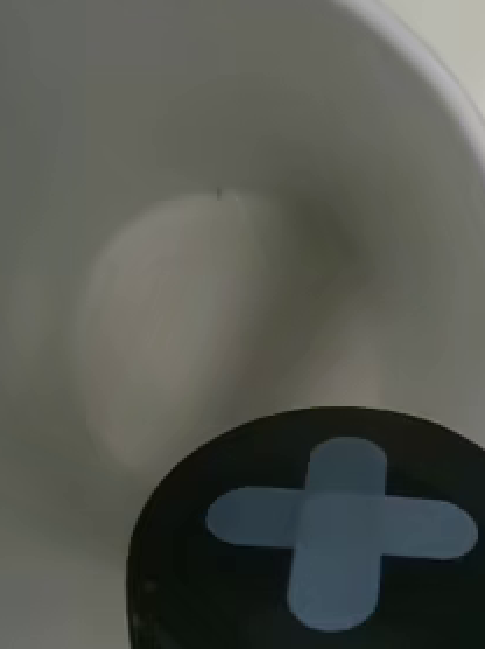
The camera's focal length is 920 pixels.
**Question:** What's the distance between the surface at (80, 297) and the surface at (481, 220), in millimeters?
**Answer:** 260

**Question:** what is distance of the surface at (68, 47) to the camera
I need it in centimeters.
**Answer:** 28.5

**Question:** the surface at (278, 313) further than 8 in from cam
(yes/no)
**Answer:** Yes.

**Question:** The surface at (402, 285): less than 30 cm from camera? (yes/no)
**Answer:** No.

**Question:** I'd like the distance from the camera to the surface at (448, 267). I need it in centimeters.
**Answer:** 29.1

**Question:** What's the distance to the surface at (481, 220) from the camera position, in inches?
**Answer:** 9.4

